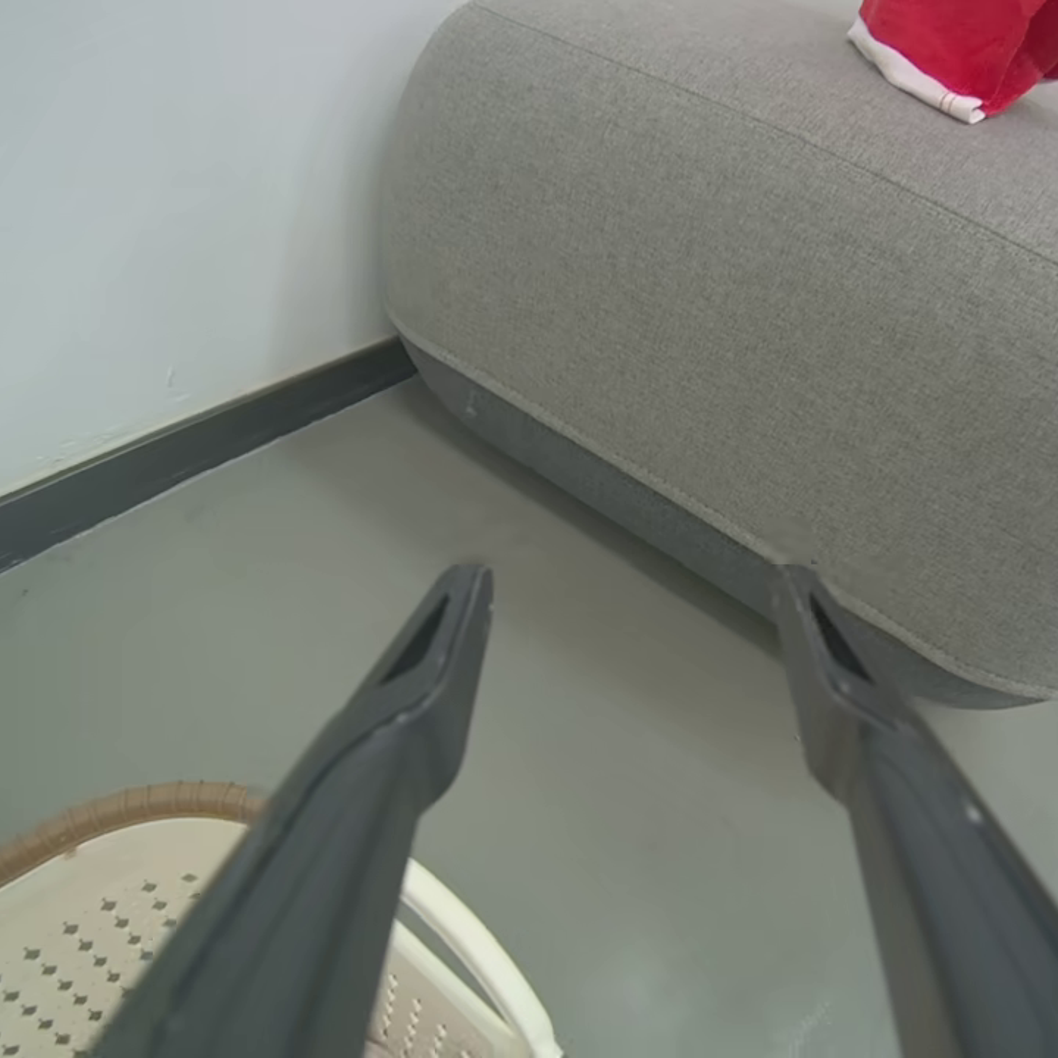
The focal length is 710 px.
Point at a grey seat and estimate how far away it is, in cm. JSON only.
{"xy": [880, 340], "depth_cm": 34.6}
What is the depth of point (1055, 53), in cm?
35.3
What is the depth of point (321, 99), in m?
0.433
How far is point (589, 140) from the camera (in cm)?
37.4
